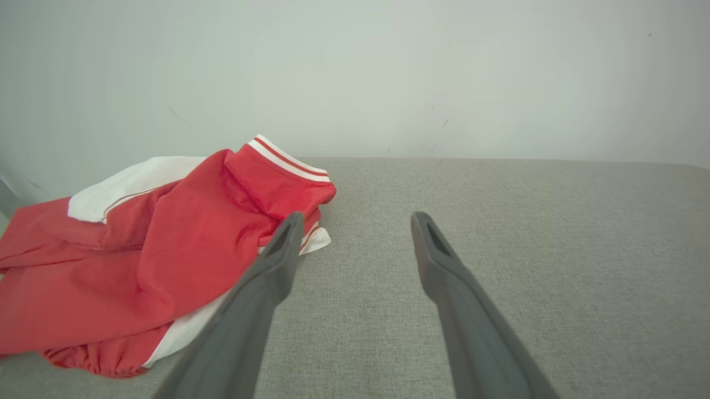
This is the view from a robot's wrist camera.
What is the depth value of point 214,15?
Options: 81.5 cm | 24.9 cm | 45.1 cm
Answer:
45.1 cm
Estimate the distance between the camera and point 548,338.
Options: 20.0 cm | 35.1 cm | 61.7 cm | 108.5 cm
Answer:
20.0 cm
how far away is point 404,21 from the camera in this shot
Options: 25.9 cm | 14.5 cm | 82.7 cm | 46.3 cm
Answer:
46.3 cm
Find the distance between point 81,22 and point 330,254.
Options: 36.8 cm | 61.2 cm
Answer:
61.2 cm
Figure out whether point 330,254 or point 81,22 is nearer the camera.
Options: point 330,254 | point 81,22
Answer:
point 330,254
What's the depth to point 307,25?
Options: 5.0 cm | 22.0 cm | 46.4 cm | 10.5 cm
Answer:
46.4 cm
